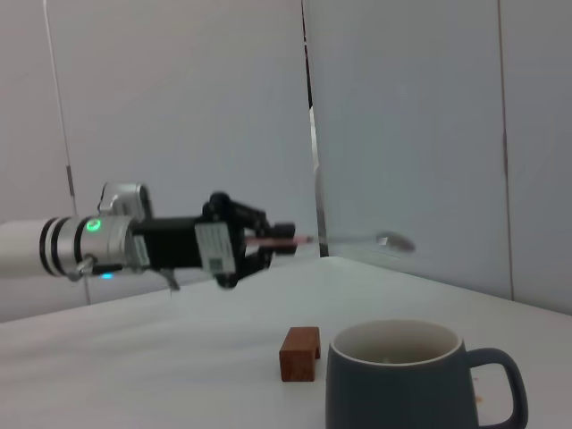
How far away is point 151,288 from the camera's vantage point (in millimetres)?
891

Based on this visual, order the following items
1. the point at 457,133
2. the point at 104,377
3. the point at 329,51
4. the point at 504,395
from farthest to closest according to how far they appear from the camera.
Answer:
the point at 329,51 → the point at 457,133 → the point at 104,377 → the point at 504,395

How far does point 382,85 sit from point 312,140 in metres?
0.20

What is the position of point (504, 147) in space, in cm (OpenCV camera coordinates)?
(25.8, -8.2, 66.3)

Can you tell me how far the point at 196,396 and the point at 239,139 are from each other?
540 mm

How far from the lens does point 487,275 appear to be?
716 millimetres

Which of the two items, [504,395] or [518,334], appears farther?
[518,334]

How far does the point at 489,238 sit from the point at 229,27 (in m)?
0.54

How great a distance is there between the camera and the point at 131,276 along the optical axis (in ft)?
2.90

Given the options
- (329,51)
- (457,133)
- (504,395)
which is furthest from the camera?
(329,51)

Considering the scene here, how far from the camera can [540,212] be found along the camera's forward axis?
2.079ft

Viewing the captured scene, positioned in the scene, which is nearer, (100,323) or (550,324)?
(550,324)

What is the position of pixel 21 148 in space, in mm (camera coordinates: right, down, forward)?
(-397, -98, 802)

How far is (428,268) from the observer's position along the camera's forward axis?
811 mm

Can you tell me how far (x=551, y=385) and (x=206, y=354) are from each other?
0.33 m

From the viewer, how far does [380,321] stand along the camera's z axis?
0.37 metres

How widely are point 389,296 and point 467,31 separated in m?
0.36

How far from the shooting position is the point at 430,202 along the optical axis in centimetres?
78.8

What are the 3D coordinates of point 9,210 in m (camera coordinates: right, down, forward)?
(-0.415, -0.007, 0.803)

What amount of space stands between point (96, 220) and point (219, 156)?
0.41 metres

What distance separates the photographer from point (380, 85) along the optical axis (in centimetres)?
84.3

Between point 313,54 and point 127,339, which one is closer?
point 127,339

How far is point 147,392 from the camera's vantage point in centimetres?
50.1
